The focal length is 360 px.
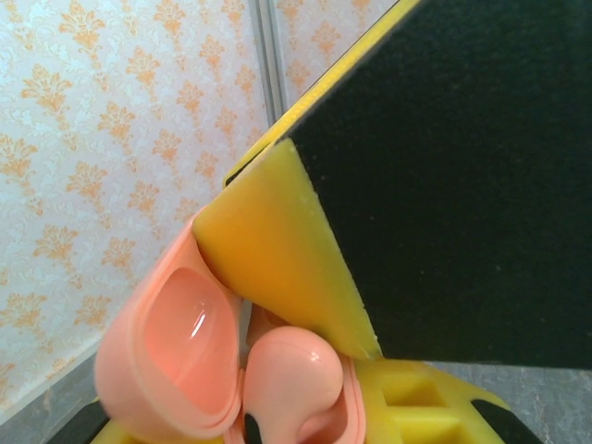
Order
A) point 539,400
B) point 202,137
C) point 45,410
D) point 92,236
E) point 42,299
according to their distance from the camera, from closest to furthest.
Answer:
point 539,400 < point 45,410 < point 42,299 < point 92,236 < point 202,137

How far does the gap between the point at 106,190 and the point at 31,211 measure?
10.1cm

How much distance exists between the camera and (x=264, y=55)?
0.723 metres

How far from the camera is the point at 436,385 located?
0.064 m

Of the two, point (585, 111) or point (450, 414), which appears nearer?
point (585, 111)

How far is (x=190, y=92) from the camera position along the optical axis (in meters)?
0.619

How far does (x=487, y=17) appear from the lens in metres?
0.033

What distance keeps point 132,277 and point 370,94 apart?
63.2 cm

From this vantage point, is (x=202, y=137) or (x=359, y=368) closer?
(x=359, y=368)

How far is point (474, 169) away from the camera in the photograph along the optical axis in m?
0.039

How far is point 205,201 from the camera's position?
698mm

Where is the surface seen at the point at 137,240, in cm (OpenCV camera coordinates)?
(-25.3, 3.0, 59.4)

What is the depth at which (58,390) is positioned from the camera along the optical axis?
0.476 meters

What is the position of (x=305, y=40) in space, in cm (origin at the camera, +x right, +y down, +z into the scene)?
(2.7, -34.7, 68.7)

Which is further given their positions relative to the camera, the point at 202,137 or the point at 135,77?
the point at 202,137

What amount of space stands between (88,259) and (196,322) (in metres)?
0.550

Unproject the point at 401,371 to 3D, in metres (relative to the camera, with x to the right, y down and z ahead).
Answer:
(0.021, 0.028, 0.068)

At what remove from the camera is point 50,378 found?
505 millimetres

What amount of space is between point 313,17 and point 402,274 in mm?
721

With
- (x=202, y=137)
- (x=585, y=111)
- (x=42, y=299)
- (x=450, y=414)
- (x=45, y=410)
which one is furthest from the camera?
(x=202, y=137)

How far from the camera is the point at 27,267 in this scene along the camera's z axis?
46.9cm

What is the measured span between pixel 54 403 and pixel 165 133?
0.413m

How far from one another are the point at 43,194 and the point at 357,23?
21.80 inches
